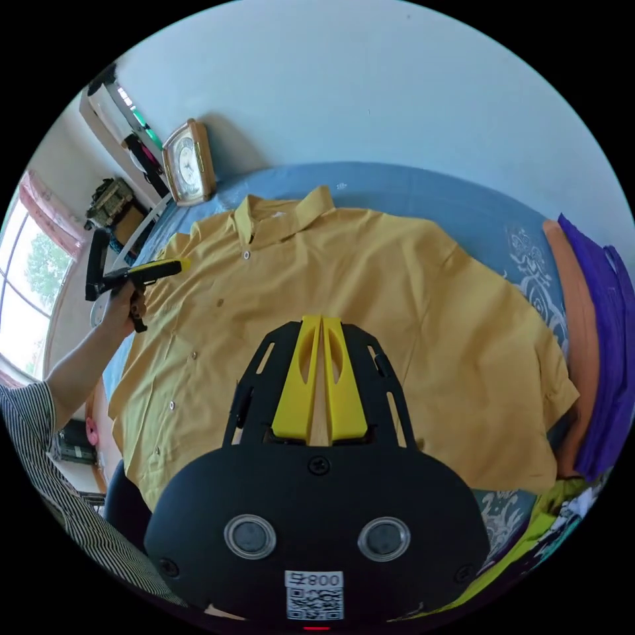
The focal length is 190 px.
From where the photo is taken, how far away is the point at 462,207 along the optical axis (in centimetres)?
26.0

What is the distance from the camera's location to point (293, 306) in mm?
274

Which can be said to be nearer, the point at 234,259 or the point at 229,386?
the point at 229,386

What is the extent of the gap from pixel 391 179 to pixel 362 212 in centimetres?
15.9

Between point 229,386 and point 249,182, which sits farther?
point 249,182

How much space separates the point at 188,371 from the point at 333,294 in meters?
0.299

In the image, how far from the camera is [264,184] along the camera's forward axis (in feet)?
1.576

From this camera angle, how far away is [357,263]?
0.853 feet

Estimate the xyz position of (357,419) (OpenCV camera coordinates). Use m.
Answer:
(0.014, 0.035, 0.063)

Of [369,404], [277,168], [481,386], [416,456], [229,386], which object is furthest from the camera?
[277,168]

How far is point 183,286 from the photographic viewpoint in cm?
38.8

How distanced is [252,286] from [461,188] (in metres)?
0.500

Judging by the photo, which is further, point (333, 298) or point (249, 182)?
point (249, 182)

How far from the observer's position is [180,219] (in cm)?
62.9

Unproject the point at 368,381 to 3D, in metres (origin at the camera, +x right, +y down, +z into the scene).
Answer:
(0.021, 0.025, 0.076)

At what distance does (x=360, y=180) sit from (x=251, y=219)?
269 millimetres

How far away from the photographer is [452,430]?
0.163m

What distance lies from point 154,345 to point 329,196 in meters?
0.525

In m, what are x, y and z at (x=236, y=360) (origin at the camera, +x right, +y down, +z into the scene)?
(-0.132, 0.057, 0.273)

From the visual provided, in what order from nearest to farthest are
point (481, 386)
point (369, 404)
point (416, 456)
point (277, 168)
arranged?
point (416, 456) → point (369, 404) → point (481, 386) → point (277, 168)

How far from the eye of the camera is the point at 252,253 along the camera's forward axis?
1.137 ft

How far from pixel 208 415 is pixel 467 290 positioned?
0.436 m

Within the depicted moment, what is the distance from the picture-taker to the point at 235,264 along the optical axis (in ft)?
1.170
